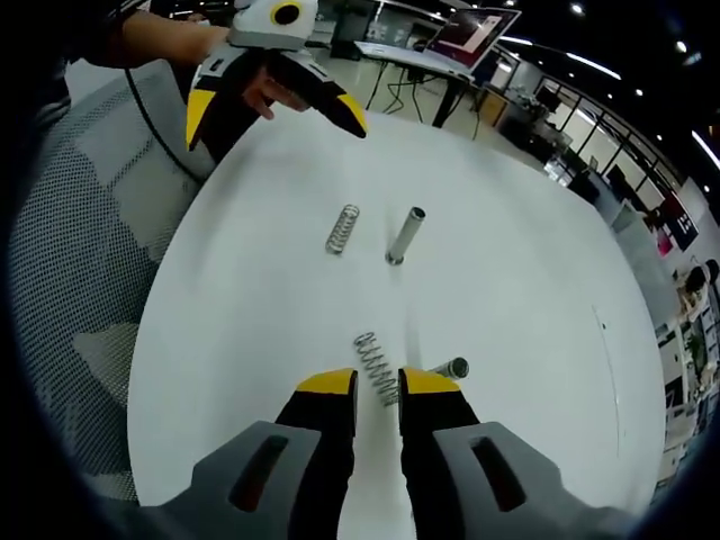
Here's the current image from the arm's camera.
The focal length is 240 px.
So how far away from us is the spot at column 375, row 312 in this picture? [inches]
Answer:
7.0 inches
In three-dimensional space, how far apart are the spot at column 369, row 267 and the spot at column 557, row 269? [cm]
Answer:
29.6 centimetres
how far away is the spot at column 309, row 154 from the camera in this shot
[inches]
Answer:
11.3 inches
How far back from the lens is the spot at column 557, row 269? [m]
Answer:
0.280 metres
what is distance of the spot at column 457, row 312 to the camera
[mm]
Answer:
194 millimetres
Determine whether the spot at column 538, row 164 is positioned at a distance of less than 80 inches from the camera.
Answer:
no
